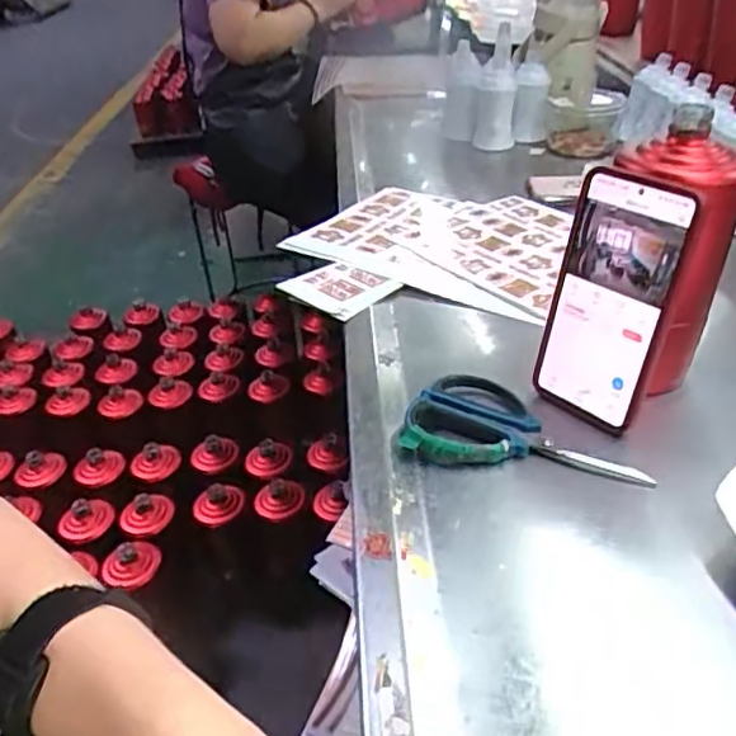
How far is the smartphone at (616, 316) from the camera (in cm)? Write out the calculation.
Opposite edges: (647, 177), (575, 415)
Real size parallel to the image plane ≈ 16.8 cm
Size in the image = sqrt((647 - 575)^2 + (415 - 177)^2) = 249 px
Focal length ≈ 710 px
Distance from the camera = focal length * real size / size in the image = 710 * 16.8 / 249 = 47.9 cm
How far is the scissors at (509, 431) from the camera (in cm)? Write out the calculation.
Opposite edges: (399, 450), (651, 478)
Real size parallel to the image plane ≈ 17.4 cm
Size in the image = sqrt((651 - 399)^2 + (478 - 450)^2) = 254 px
Distance from the camera = focal length * real size / size in the image = 710 * 17.4 / 254 = 48.6 cm
